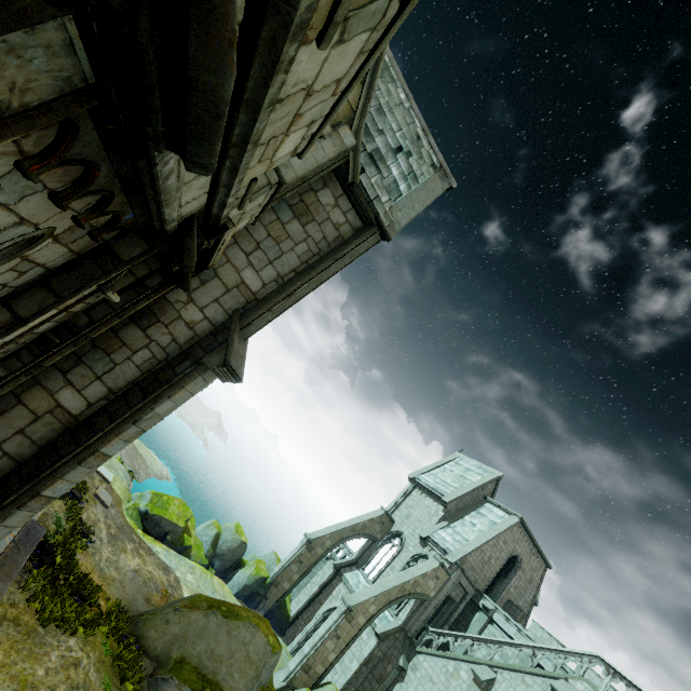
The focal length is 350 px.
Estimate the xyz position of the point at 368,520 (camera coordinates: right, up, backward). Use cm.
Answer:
(193, -1458, -2872)

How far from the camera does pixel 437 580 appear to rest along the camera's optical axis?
2308 cm

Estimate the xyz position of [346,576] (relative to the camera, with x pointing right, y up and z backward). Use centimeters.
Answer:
(4, -1796, -2692)

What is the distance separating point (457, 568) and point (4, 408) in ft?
86.1

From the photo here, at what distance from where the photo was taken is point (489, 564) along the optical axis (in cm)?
2544

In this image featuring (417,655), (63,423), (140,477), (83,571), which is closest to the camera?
(63,423)

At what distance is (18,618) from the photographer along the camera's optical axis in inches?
378

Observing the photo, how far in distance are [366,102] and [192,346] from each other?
25.3 ft

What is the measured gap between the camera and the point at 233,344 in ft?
26.2

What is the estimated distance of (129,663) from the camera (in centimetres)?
1120

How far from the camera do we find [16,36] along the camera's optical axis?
0.97 metres

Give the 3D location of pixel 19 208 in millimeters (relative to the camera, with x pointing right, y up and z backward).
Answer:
(-2151, 903, -2283)

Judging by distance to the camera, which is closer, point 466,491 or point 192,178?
point 192,178

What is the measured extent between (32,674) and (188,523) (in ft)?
50.3

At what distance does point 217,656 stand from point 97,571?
5.88 m

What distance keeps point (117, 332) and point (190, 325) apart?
146 centimetres

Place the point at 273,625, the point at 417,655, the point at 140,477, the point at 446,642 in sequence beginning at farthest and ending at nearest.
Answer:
1. the point at 140,477
2. the point at 273,625
3. the point at 446,642
4. the point at 417,655

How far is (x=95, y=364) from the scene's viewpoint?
24.1ft

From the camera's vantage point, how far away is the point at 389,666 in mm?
21047

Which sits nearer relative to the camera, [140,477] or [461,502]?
[461,502]

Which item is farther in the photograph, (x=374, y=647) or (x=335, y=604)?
(x=335, y=604)

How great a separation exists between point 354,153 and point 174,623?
18084mm

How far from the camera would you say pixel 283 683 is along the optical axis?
1875 centimetres
